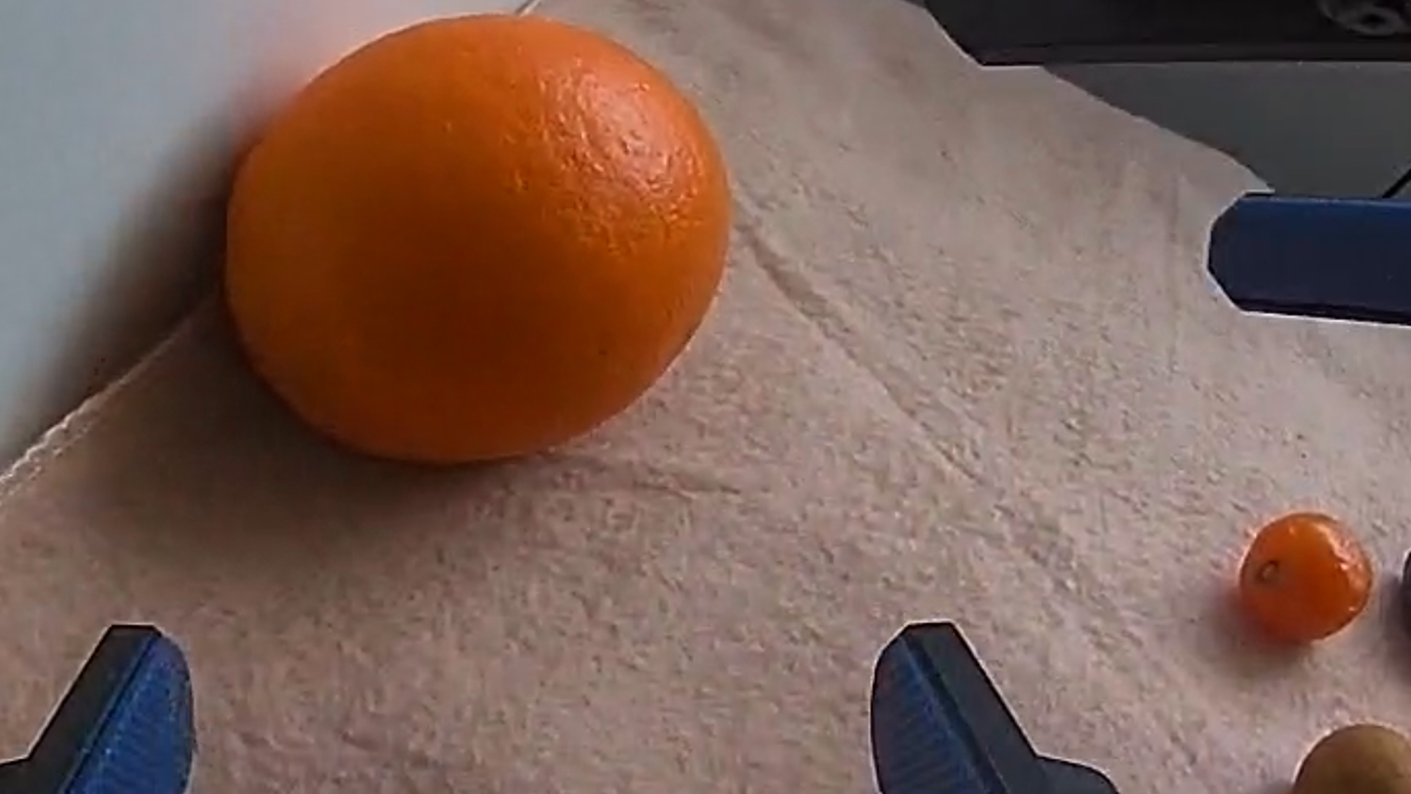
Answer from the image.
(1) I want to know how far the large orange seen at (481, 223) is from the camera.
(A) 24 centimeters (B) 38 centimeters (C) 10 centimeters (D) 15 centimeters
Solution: D
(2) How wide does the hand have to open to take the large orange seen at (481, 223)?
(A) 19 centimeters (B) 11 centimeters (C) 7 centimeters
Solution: C
